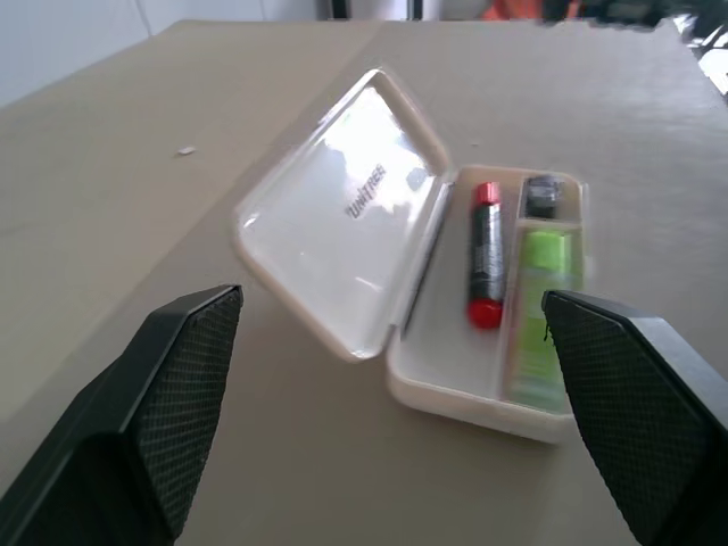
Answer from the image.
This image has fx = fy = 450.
[request] how far is point (477, 259) from the case near (329, 229) in real life
(Unit: millimeters)
[reply] 82 millimeters
[request] camera to point (689, 522) distance pls
(Unit: millimeters)
[reply] 61 millimeters
[request] distance from camera to the case near (329, 229), in millimeters?
[reply] 204 millimeters
